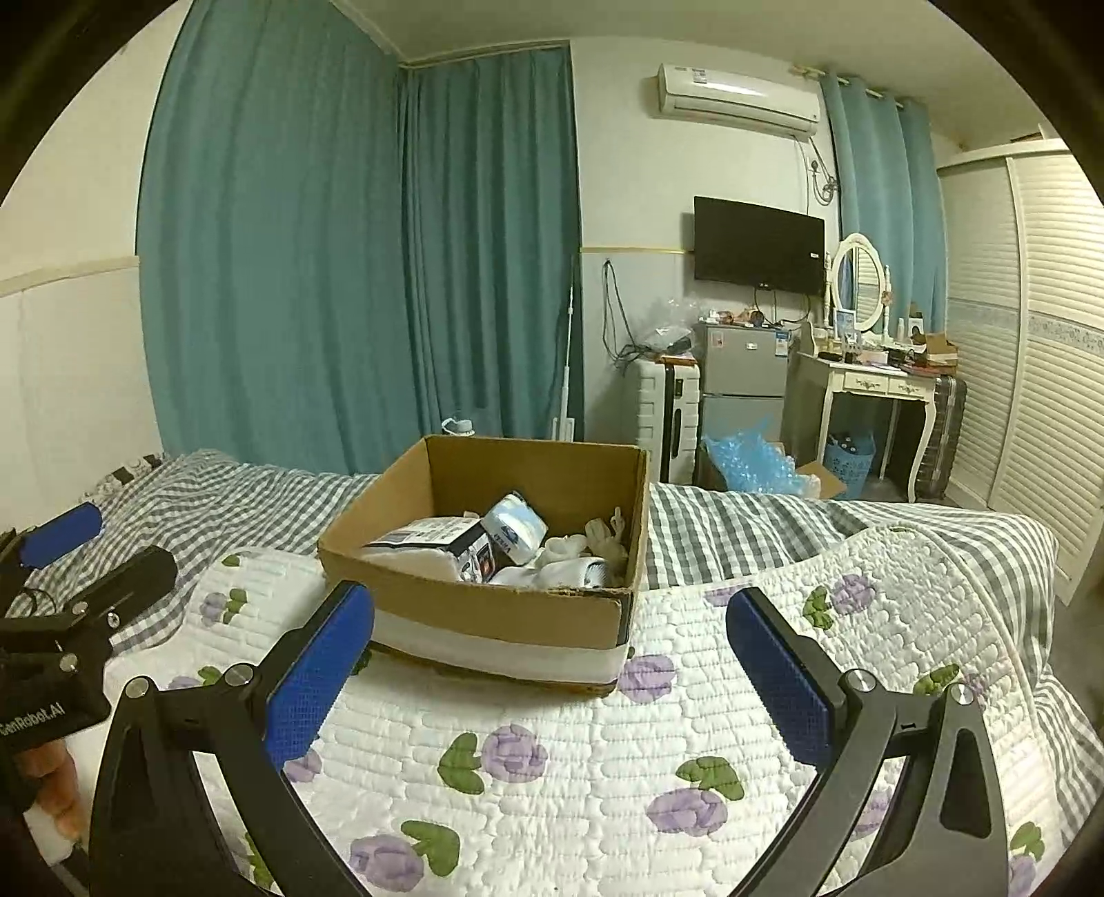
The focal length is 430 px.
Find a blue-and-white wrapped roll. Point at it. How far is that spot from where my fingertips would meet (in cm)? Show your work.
Where the fingertips would meet: at (554, 580), depth ~ 12.9 cm
Blue-and-white wrapped roll: at (515, 532), depth ~ 36.1 cm
Forward = object depth - fingertip depth = 36.1 - 12.9 = 23.2 cm
Right of the fingertips ~ -3.2 cm
Down from the fingertips ~ 2.3 cm
Distance = sqrt(forward**2 + right**2 + down**2) = sqrt(23.2**2 + (-3.2)**2 + 2.3**2) = 23.5 cm
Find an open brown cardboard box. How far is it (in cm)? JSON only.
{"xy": [484, 608], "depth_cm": 24.4}
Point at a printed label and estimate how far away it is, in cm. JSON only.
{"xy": [421, 546], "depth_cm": 28.6}
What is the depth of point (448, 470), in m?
0.43
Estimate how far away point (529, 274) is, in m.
2.08
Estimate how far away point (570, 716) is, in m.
0.27
